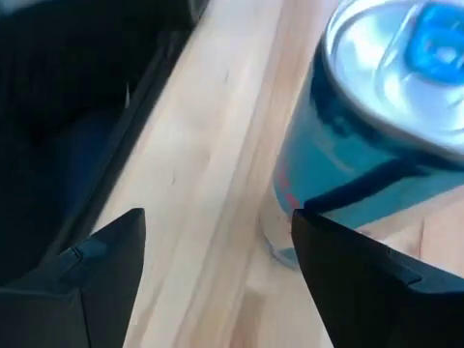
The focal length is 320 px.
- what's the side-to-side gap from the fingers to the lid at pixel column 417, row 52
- Close to 0.041m right.
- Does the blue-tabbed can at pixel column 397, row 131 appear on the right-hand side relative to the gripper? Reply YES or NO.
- YES
